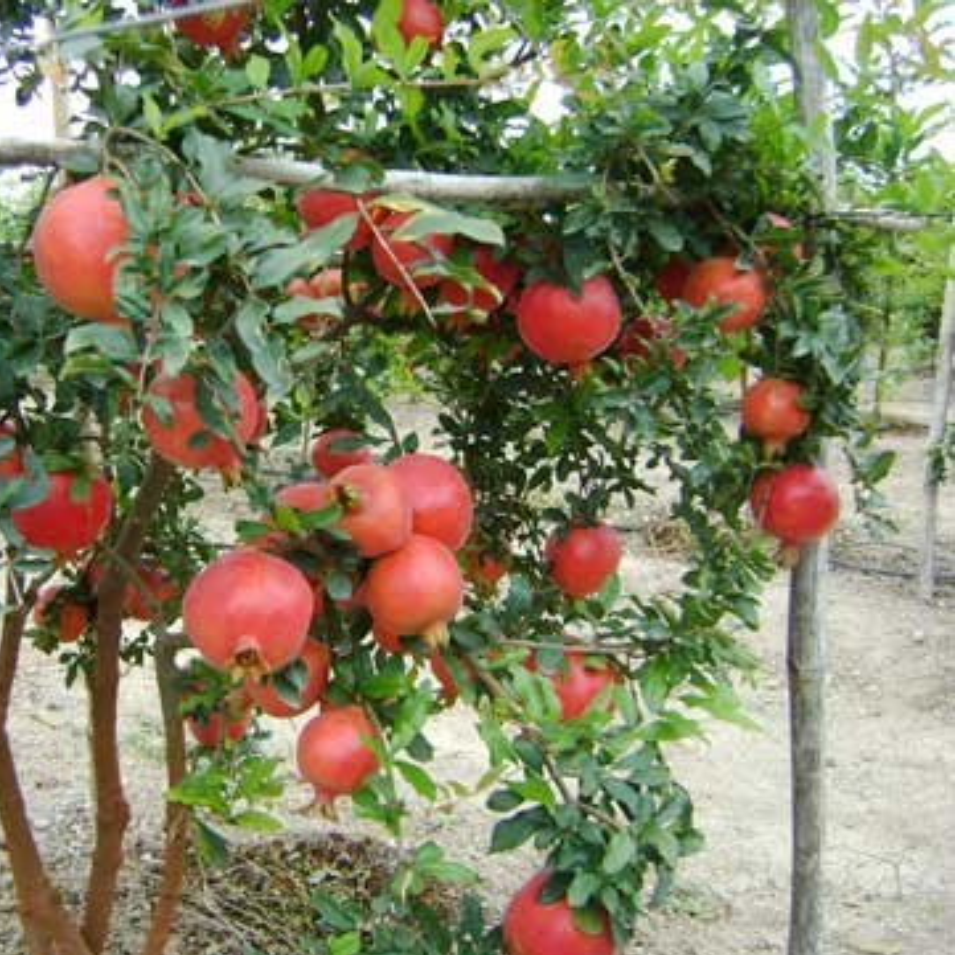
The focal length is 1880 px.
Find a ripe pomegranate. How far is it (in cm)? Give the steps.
Location: (80, 247)
Endpoints: (83, 181), (83, 318)
Size in the image = 318 - 181 = 137 px
Actual size ≈ 9.5 cm
Distance from the camera = focal length × actual size / size in the image = 1880 × 9.5 / 137 = 130.4 cm
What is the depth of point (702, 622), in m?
1.63
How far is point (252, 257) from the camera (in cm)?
129.1
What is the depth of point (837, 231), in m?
1.64
